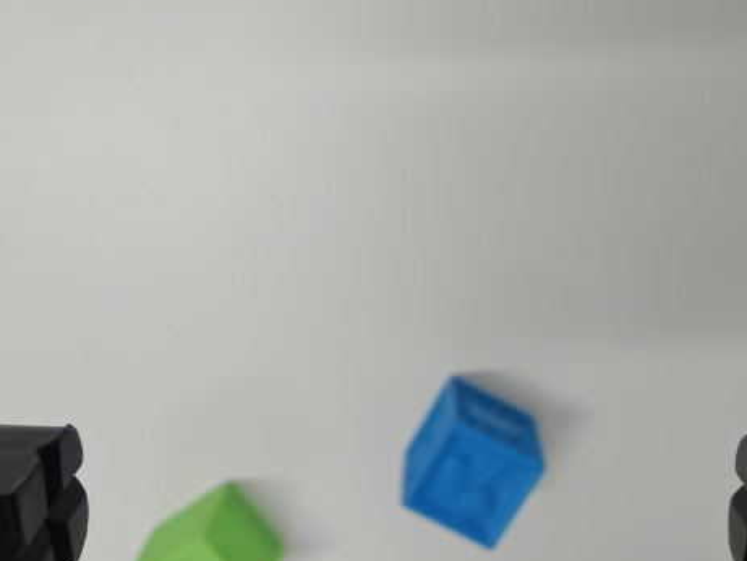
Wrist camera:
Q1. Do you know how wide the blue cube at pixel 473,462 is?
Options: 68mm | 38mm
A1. 68mm

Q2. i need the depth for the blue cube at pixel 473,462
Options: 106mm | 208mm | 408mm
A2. 408mm

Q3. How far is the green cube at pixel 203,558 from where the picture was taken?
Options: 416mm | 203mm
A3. 416mm

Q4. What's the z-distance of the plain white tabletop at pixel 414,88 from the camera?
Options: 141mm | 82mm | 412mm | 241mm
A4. 412mm

